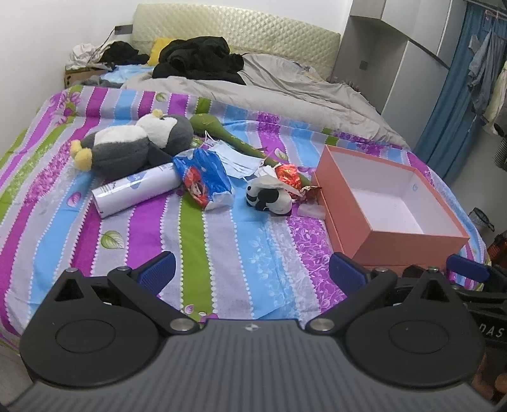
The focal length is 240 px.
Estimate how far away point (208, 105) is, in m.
0.787
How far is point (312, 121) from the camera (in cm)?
86.9
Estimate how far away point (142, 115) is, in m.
0.731
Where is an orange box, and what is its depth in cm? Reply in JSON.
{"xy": [386, 216], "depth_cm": 59.2}
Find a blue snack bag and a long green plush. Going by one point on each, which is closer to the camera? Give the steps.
Blue snack bag: pixel (201, 170), depth ≈ 50.8 cm
Long green plush: pixel (203, 122), depth ≈ 72.0 cm
Compare the depths: 50.8 < 72.0
Answer: blue snack bag
